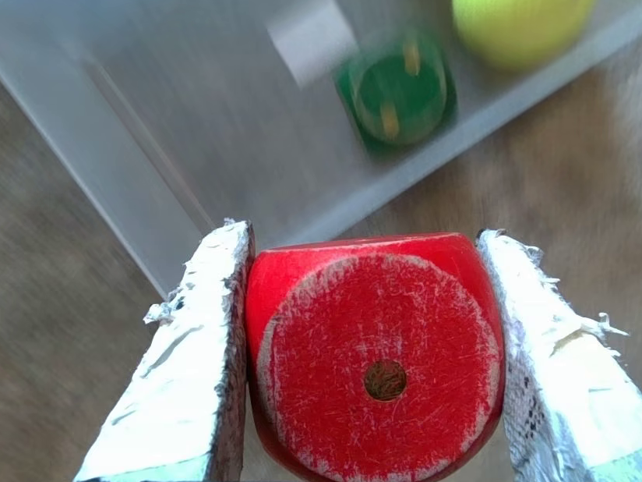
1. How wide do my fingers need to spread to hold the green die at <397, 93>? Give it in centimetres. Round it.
The green die at <397, 93> measures 5cm across.
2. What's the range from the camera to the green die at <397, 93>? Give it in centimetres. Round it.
The camera is separated from the green die at <397, 93> by 25cm.
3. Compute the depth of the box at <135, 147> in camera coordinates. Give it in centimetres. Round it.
From the lens, the box at <135, 147> is about 31cm away.
